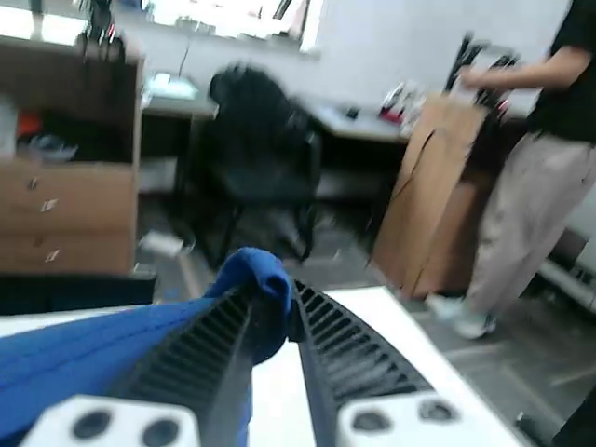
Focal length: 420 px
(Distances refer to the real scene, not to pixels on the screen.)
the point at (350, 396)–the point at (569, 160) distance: 1.57m.
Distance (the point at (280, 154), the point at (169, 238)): 0.67m.
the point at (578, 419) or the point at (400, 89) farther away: The point at (400, 89).
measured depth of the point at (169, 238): 1.95m.
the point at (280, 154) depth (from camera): 2.07m.
